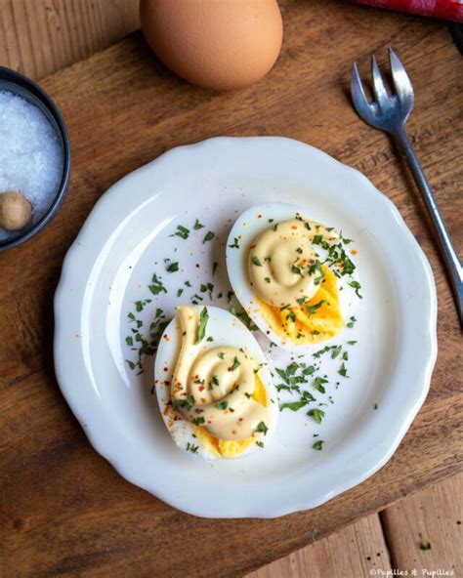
Q1. Edge to edge, how wide is the mayonnaise swirl at (215, 385)? [cm] Return JSON.
A1. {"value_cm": 3.7}

Q2. Edge to edge, how wide is the white ceramic plate? [cm] Return JSON.
A2. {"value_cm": 16.5}

Q3. Edge to edge, how wide is the halved boiled egg at (213, 384)? [cm] Return JSON.
A3. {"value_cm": 4.7}

Q4. What distance is the mayonnaise swirl at (215, 385) from the camera at? [cm] Return JSON.
A4. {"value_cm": 38.7}

Q5. how far away is the chopped parsley at (202, 325) from the white ceramic plate at (146, 248)
[cm] Return JSON.
A5. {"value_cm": 4.9}

Q6. Give the depth of the white ceramic plate relative to the camera. [cm] Return JSON.
A6. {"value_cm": 41.9}

